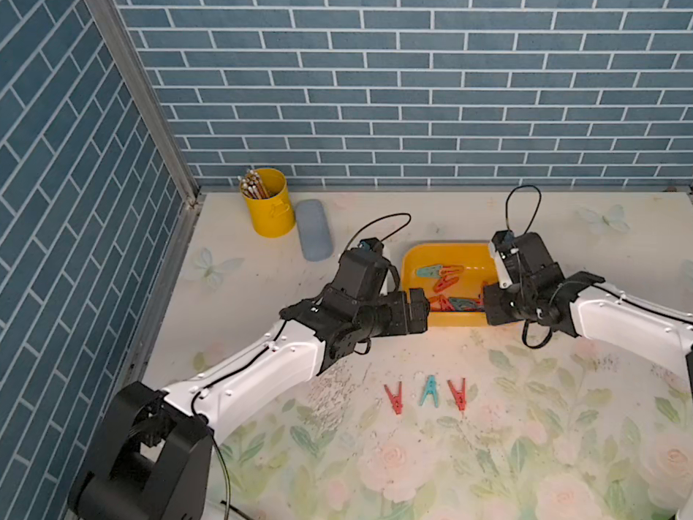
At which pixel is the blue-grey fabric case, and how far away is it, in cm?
(314, 234), 112.0 cm
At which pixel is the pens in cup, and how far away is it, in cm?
(251, 185), 100.0 cm
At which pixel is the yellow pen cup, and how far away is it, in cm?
(273, 215), 107.7 cm
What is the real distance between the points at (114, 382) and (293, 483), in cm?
40.9
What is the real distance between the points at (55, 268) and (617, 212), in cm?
107.4
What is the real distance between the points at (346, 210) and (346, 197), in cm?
4.4
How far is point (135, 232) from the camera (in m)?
1.047
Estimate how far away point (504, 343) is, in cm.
98.8
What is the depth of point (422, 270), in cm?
108.0
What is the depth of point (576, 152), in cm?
119.7
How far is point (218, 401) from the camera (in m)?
0.480
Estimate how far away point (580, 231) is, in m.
1.165
